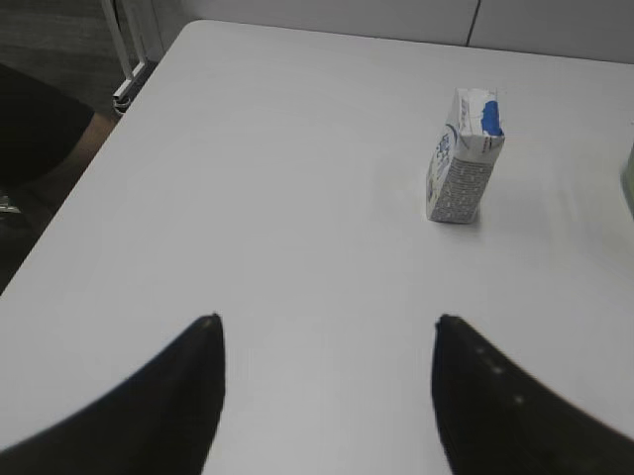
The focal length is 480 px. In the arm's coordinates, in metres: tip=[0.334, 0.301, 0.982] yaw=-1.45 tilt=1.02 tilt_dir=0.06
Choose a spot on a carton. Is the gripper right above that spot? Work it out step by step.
Carton: at (463, 159)
Where the gripper would land: below the image
Offset right in the image ≈ 0.126 m
Offset up in the image ≈ 0.233 m
Image right, in the arm's axes = (cos(yaw), sin(yaw)) = (cos(-1.45), sin(-1.45)) = (0.121, -0.993)
Image up, in the arm's axes = (-sin(yaw), cos(yaw)) = (0.993, 0.121)
Move = offset right * image right + offset up * image up = 0.126 * (0.121, -0.993) + 0.233 * (0.993, 0.121) = (0.247, -0.097) m
Target = tip + move = (0.334, 0.301) + (0.247, -0.097) = (0.581, 0.204) m
Length of the move = sqrt(0.247^2 + (-0.097)^2) = 0.265 m
Lined up (within 0.02 m)? 0.265 >= 0.02, so no
